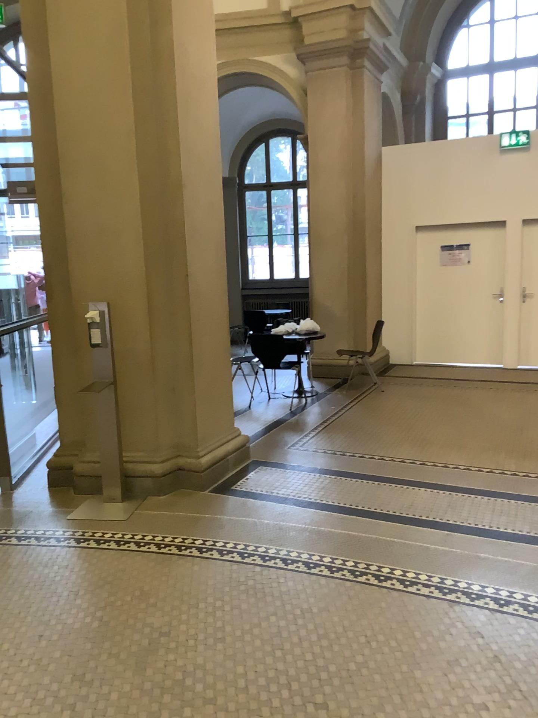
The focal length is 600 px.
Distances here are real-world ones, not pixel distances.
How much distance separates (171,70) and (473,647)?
374cm

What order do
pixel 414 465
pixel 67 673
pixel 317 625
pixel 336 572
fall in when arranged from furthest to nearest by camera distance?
pixel 414 465
pixel 336 572
pixel 317 625
pixel 67 673

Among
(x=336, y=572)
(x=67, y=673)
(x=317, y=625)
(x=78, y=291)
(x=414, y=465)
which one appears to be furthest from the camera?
(x=414, y=465)

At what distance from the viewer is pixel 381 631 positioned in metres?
2.51

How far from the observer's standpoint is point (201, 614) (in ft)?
8.78

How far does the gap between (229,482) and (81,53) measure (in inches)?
119

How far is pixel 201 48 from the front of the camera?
4098 mm

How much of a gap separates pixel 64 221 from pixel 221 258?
1.12 meters

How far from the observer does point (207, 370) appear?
433cm

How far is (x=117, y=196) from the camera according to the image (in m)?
3.91

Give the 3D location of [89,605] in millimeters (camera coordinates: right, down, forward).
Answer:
(-837, 1154, 2770)

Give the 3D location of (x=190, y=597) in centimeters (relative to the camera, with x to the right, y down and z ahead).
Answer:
(-37, 113, 281)

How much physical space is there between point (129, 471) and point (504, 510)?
8.08 ft

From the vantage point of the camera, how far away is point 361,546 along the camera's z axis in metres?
3.24

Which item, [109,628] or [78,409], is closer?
[109,628]

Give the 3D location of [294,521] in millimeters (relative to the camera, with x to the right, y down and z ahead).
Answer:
(145, 993, 3598)

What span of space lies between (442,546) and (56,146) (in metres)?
3.43

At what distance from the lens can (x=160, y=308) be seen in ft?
13.4

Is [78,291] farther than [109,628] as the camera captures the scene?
Yes

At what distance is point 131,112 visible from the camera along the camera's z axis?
12.7 feet

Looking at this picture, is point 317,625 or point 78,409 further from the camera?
point 78,409

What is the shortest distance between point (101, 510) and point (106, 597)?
106cm

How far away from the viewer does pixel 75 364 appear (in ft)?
13.9
